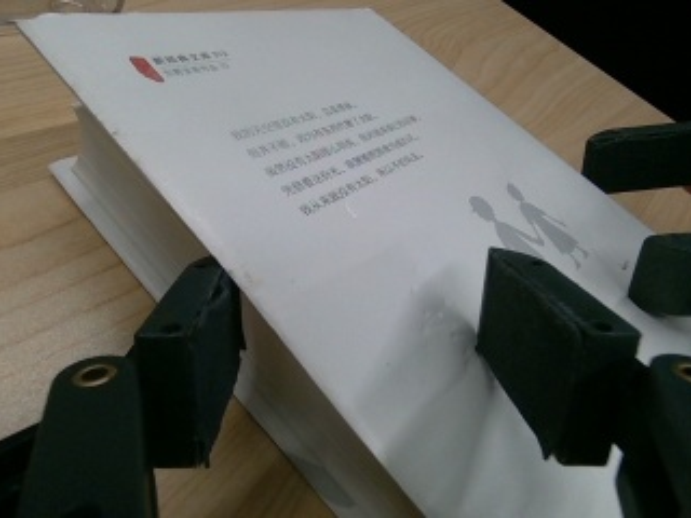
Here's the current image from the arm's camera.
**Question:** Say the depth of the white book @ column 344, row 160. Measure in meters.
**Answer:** 0.118 m

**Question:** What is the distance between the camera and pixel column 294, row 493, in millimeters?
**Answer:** 110 mm

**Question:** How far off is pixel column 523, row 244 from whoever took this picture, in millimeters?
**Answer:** 131 mm

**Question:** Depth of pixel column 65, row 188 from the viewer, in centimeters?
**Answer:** 13.6 cm

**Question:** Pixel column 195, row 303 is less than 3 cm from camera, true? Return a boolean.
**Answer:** false

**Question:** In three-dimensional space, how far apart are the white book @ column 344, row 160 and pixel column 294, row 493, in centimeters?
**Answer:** 8.1 cm

